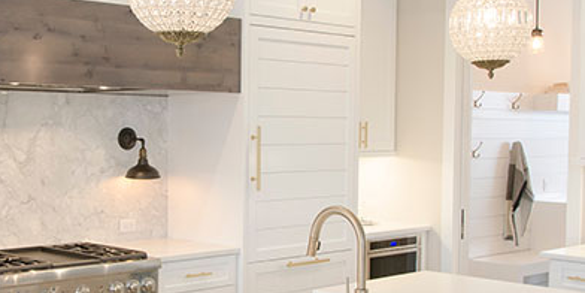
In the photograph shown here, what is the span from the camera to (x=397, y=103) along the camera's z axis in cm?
625

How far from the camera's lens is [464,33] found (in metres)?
3.40

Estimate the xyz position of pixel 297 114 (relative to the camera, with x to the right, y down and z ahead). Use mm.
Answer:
(26, -179, 4980)

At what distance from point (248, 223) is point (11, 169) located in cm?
127

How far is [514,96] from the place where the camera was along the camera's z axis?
23.5 ft

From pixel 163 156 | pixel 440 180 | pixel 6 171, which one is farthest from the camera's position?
pixel 440 180

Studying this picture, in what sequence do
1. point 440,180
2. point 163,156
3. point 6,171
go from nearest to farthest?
point 6,171, point 163,156, point 440,180

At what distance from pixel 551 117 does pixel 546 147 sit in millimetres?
288

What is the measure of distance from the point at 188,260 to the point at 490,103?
332 centimetres

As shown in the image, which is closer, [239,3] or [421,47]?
[239,3]

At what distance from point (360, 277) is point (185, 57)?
2.06 meters

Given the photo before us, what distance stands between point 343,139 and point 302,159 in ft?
1.22

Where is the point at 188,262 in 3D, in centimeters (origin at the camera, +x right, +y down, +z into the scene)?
(-53, 60, 447)

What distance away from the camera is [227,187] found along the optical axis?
476 cm

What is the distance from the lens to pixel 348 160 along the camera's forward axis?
529cm

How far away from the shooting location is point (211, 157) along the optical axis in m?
4.87

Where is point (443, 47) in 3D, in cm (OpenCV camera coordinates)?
(100, -66, 601)

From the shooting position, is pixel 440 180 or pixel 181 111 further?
pixel 440 180

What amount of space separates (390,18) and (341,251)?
1.79 metres

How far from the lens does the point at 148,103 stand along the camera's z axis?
16.3ft

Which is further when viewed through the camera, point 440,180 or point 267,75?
point 440,180

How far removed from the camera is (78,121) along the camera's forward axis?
4612 millimetres

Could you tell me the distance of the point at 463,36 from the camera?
341 centimetres
